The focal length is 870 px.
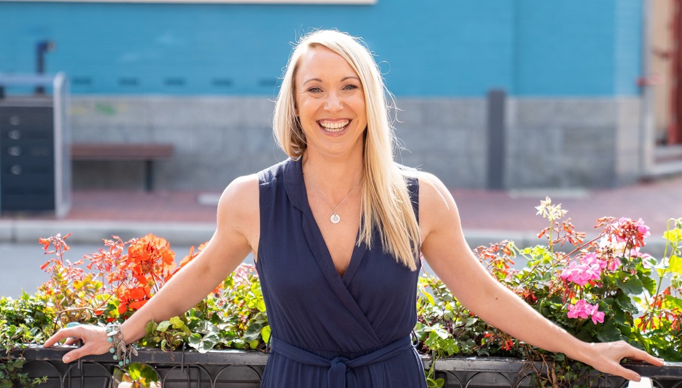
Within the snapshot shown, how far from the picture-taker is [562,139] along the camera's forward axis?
39.2ft

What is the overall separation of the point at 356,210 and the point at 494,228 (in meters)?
6.82

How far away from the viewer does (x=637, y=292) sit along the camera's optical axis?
2693 millimetres

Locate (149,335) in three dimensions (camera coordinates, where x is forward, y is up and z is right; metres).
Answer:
(2.71, -0.44, -0.59)

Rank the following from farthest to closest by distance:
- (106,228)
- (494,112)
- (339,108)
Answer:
(494,112), (106,228), (339,108)

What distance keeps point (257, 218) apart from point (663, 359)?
134 cm

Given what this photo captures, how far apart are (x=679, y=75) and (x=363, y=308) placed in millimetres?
14095

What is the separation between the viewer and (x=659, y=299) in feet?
9.29

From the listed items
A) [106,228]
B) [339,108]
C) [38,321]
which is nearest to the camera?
[339,108]

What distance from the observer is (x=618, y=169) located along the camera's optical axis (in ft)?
39.3

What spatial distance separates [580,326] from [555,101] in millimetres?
9569

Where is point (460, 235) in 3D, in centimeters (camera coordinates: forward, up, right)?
(254, -12, 35)

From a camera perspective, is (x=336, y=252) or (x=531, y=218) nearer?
(x=336, y=252)

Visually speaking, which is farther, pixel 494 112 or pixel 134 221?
pixel 494 112

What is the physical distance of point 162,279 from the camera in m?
3.06

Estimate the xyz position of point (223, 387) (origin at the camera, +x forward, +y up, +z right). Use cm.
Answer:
(275, -61, -37)

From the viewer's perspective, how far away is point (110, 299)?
118 inches

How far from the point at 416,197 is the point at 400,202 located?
63mm

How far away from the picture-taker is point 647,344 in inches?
110

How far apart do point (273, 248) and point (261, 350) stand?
48 centimetres

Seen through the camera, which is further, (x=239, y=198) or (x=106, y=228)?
(x=106, y=228)

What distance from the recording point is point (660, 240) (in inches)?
332

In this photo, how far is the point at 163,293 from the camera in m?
2.68
